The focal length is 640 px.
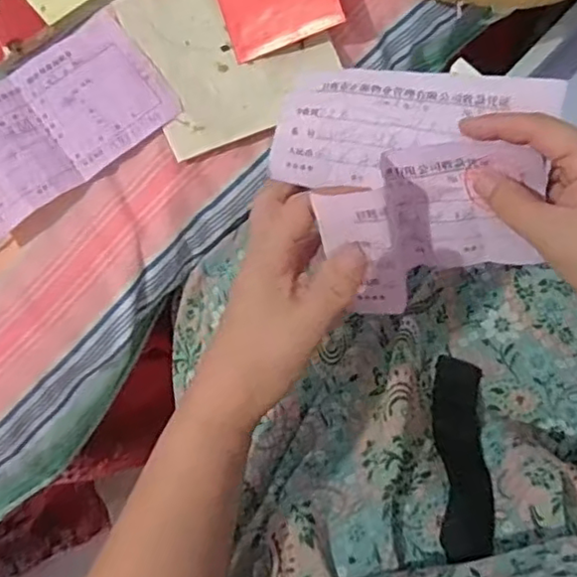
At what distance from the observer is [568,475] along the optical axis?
1.246 feet

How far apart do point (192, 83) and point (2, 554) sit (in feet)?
1.538

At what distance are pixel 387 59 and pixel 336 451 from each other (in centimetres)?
29.3

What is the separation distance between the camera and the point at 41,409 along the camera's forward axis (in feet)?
1.529

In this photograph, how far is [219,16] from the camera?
1.497 ft

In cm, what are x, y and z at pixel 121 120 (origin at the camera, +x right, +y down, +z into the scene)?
(-11.7, -12.0, 44.3)

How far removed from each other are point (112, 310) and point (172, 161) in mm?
113

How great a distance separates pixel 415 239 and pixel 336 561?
18.9cm

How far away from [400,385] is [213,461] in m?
0.155

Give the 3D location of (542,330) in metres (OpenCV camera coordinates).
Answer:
(0.183, 0.028, 0.459)

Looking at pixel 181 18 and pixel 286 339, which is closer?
pixel 286 339

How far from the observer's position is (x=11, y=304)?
451mm

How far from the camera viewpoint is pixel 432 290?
0.471 meters

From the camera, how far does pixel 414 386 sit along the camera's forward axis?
1.442ft

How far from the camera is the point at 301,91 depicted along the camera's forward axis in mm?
389

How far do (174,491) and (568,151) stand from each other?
25.4cm

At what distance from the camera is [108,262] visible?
45.6 centimetres

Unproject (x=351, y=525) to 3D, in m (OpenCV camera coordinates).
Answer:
(0.037, 0.136, 0.390)

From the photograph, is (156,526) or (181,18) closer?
(156,526)

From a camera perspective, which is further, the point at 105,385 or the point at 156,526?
the point at 105,385

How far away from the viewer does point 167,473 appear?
328mm
